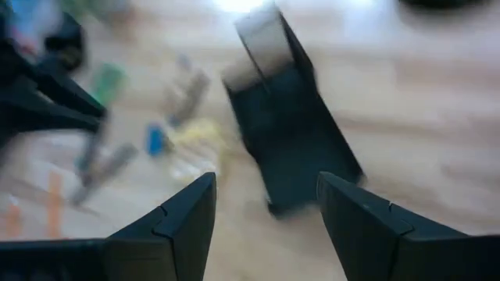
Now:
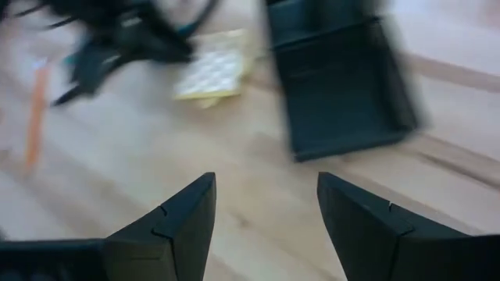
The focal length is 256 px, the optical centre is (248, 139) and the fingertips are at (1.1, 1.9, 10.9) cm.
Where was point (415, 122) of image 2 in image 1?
[360, 170]
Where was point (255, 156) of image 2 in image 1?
[246, 219]
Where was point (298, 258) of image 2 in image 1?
out of view
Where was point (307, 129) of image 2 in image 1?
[281, 190]
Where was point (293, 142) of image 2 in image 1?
[271, 202]
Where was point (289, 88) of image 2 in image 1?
[261, 159]
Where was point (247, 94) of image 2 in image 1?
[231, 170]
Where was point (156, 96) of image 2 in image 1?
[156, 183]
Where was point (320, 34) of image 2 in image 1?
[279, 113]
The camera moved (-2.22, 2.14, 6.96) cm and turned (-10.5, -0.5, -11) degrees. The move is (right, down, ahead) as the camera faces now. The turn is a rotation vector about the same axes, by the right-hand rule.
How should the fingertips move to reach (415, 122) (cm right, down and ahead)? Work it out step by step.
Same point in image 1: (360, 170)
Lens distortion: small
Without the rotation = (360, 170) rotated by (10.5, 0.5, 11) degrees = (358, 144)
Shift in x = 358 - 415 = -57 px
Pixels from centre = 358 - 248 = 110 px
Depth = (focal length · move right - pixels from centre · move ahead) / shift = (256 · (-2.22) - 110 · 6.96) / (-57) = (-568.32 - 765.6) / (-57) = -1333.92 / (-57) = 23.4 cm
Right of the camera ≈ 15.5 cm
Down from the camera ≈ -1.6 cm
From the fingertips = (right, down, depth) - fingertips = (15.5, -1.6, 23.4) - (1.1, 1.9, 10.9) = (14.4, -3.5, 12.5) cm
Is that point where the fingertips would close? no
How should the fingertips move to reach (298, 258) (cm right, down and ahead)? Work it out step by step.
Same point in image 1: out of view, so can't triangulate
Depth ≈ 23.3 cm
Right of the camera ≈ 4.6 cm
Down from the camera ≈ 11.0 cm
From the fingertips = (right, down, depth) - fingertips = (4.6, 11.0, 23.3) - (1.1, 1.9, 10.9) = (3.5, 9.1, 12.4) cm
Is that point where the fingertips would close? no
